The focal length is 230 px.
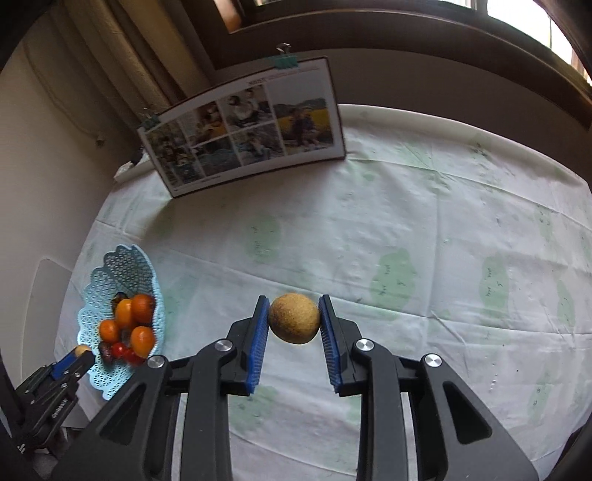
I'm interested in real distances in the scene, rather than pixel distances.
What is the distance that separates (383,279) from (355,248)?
44 millimetres

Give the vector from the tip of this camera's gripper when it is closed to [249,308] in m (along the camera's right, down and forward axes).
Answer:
(-0.048, 0.031, 0.104)

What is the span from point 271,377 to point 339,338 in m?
0.148

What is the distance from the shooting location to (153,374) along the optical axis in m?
0.057

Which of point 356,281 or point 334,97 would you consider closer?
point 356,281

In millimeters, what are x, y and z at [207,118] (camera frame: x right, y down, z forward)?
(-117, -171, 260)

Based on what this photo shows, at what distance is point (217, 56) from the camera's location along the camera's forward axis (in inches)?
20.53

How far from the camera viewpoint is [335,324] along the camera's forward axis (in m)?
0.094

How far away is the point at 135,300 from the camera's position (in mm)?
230

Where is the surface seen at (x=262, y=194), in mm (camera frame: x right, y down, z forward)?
(-42, -68, 303)

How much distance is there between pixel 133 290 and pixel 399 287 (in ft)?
1.184

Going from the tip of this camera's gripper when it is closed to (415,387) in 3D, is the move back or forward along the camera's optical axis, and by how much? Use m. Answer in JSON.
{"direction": "back", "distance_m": 0.067}

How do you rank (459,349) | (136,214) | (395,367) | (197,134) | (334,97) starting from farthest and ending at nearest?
(136,214) → (197,134) → (334,97) → (459,349) → (395,367)

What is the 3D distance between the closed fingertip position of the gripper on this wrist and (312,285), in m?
0.100

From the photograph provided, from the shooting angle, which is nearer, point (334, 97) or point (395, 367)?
point (395, 367)

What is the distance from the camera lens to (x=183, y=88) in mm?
546

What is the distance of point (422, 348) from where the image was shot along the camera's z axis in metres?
0.171

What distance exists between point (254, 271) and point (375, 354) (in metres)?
0.195

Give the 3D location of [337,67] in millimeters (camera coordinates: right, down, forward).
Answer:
(119, -476, 467)

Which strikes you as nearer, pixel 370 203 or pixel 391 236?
pixel 391 236

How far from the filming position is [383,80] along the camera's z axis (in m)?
0.452

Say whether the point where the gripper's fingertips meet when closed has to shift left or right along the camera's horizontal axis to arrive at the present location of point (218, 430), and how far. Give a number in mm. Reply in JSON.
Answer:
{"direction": "left", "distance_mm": 21}

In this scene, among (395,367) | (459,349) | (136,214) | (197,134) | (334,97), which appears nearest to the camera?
(395,367)

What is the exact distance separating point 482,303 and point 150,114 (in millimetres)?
988

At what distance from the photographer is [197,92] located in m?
0.579

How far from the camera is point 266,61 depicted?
20.44 inches
